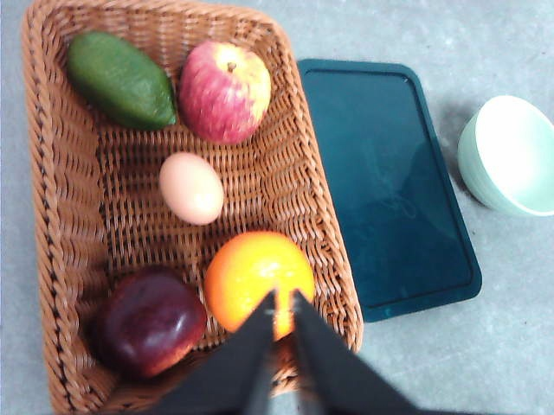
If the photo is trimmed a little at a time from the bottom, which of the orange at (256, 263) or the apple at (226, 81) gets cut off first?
The orange
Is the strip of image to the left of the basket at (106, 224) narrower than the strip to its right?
Yes
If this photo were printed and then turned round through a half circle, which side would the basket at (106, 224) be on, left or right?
Right
